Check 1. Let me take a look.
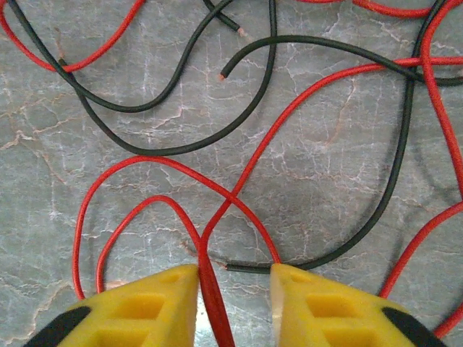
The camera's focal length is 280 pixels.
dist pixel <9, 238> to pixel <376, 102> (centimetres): 22.1
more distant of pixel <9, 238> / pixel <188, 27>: pixel <9, 238>
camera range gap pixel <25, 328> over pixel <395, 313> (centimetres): 10.8
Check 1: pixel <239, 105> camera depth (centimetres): 14.4
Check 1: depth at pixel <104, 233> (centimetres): 15.9
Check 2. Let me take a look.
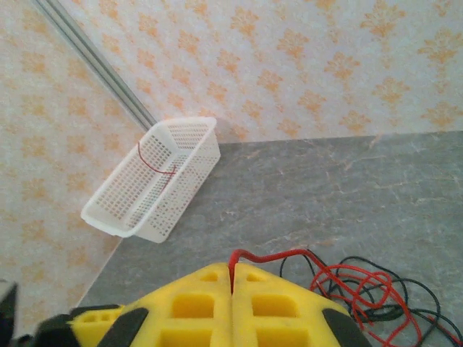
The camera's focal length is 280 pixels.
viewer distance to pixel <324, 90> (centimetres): 53.7
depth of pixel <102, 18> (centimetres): 62.4
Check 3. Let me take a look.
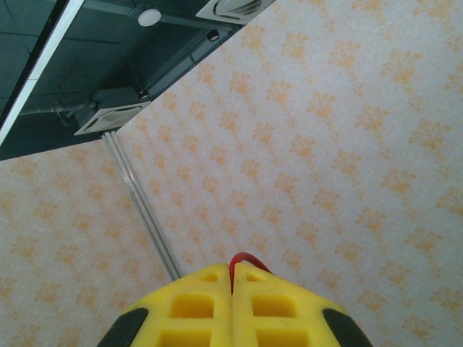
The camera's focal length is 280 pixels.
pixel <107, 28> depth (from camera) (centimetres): 341.8
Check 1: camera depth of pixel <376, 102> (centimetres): 13.1
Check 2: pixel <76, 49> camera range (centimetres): 69.2
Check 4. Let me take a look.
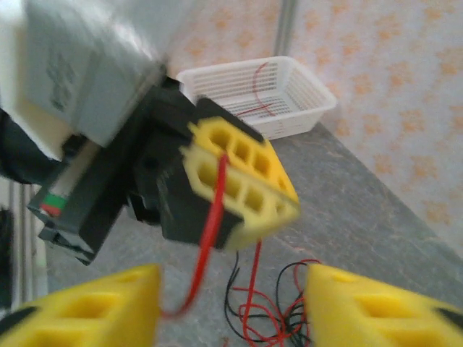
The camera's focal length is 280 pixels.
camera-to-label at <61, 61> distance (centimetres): 6.6
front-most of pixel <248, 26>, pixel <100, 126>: pixel <100, 126>
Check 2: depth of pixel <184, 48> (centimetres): 59.8
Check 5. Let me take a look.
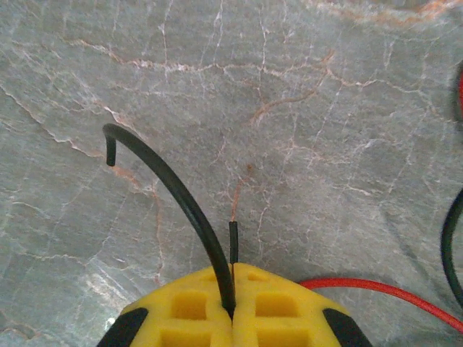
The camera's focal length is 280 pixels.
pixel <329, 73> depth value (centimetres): 11.6
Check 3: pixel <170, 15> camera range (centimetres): 290.7
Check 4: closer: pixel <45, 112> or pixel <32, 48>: pixel <32, 48>
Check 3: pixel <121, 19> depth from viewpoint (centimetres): 337.5
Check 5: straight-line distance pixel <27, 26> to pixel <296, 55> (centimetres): 11.9
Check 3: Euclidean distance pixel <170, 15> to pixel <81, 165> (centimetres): 262.6
